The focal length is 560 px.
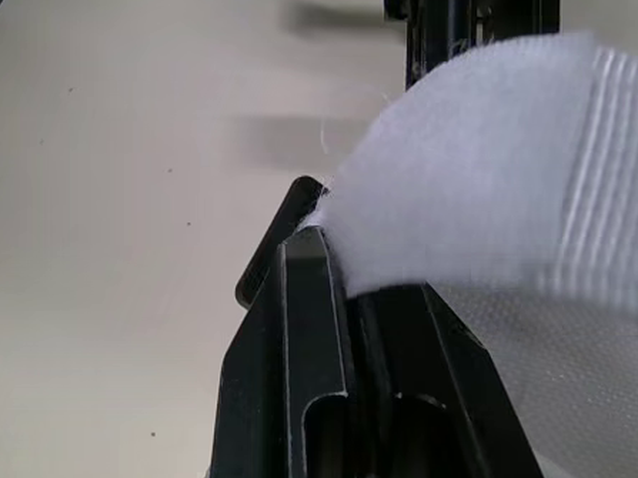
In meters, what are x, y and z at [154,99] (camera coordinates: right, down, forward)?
(-0.051, -0.043, 0.170)

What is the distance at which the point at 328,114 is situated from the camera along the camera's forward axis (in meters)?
0.172

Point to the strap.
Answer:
(517,163)

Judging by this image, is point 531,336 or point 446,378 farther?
point 531,336

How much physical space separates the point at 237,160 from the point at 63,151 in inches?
2.09

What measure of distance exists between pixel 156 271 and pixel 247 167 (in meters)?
0.041

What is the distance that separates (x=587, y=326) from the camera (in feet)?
0.344

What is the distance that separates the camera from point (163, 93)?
6.70 inches

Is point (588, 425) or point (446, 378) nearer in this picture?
point (446, 378)

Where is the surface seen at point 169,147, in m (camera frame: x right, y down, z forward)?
(-0.046, -0.028, 0.167)

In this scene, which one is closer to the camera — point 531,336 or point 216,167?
point 531,336

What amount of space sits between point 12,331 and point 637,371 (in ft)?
0.496

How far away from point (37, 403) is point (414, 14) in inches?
5.54

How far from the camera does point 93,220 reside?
160 mm

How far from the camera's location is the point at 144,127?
167 millimetres

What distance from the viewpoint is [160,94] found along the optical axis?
170mm

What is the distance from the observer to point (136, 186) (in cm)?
16.3

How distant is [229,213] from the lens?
0.535 feet
